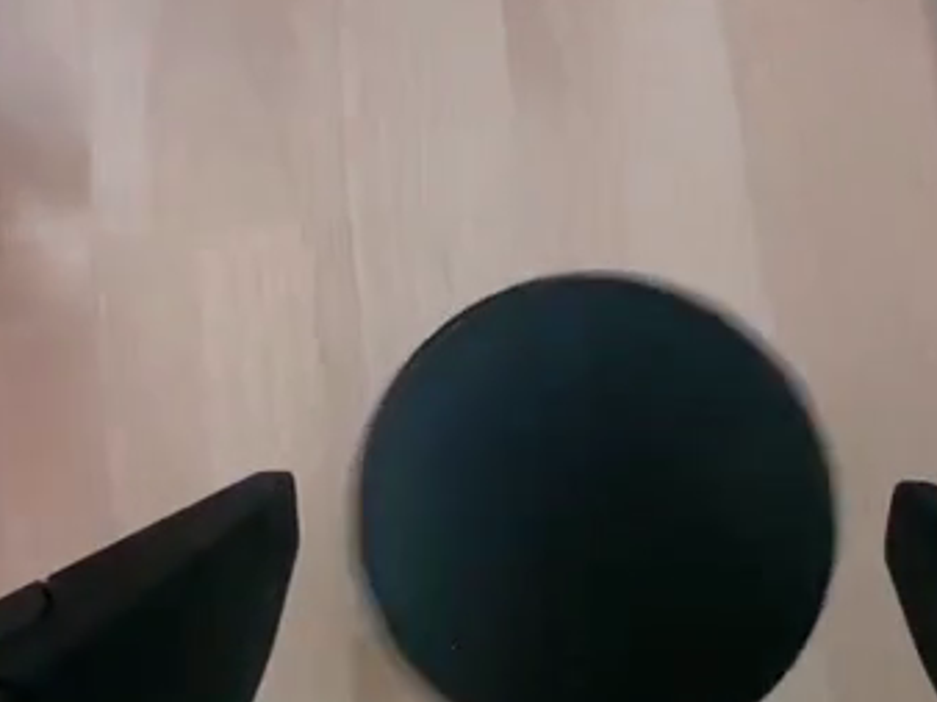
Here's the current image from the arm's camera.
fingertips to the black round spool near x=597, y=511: 1.0 inches.
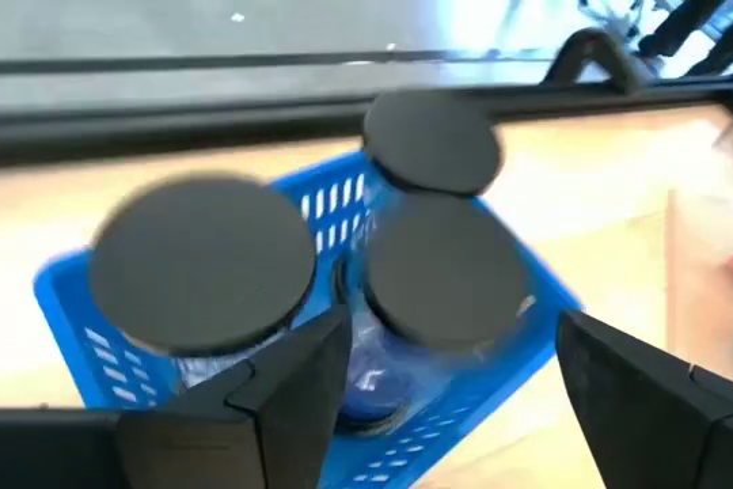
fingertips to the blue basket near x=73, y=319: 4.2 inches.
